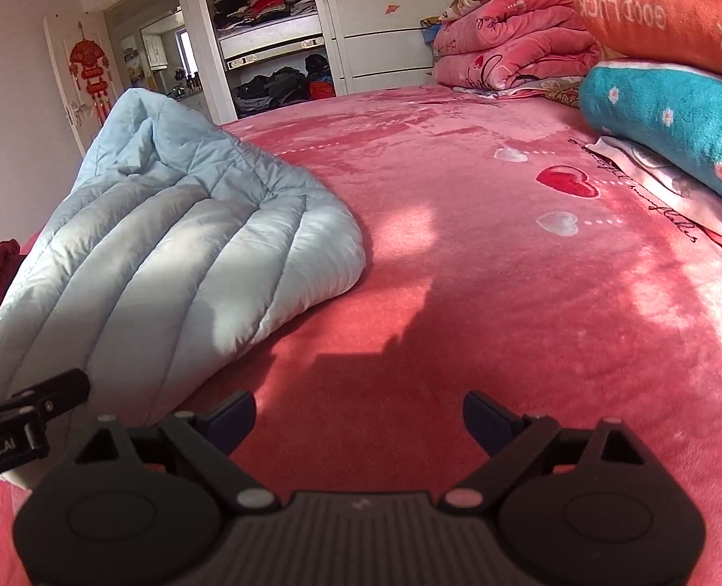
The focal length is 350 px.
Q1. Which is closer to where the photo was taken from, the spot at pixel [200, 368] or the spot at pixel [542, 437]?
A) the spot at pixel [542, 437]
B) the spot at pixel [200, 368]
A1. A

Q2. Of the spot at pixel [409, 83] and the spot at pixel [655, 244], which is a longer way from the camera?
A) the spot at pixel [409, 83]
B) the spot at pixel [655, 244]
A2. A

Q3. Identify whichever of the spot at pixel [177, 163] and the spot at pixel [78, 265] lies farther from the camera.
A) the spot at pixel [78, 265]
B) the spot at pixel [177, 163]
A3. B

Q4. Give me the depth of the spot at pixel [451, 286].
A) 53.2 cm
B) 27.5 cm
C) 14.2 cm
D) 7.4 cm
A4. B

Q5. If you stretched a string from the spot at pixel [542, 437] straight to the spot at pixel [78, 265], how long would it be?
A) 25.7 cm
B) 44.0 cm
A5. A

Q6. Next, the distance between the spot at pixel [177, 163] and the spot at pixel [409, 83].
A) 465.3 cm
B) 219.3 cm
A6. B

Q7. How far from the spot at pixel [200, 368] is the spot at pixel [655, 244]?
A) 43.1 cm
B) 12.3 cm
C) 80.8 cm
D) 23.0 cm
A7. A

